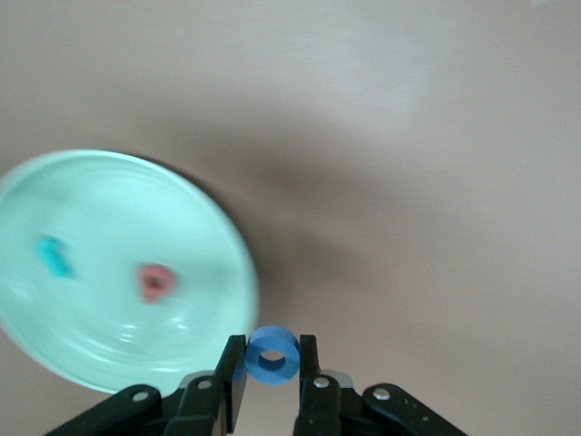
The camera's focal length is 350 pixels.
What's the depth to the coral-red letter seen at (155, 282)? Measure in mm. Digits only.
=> 268
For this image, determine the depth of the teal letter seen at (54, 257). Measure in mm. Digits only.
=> 264
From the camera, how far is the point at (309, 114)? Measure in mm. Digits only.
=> 230
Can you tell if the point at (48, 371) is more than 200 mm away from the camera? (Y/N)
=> Y
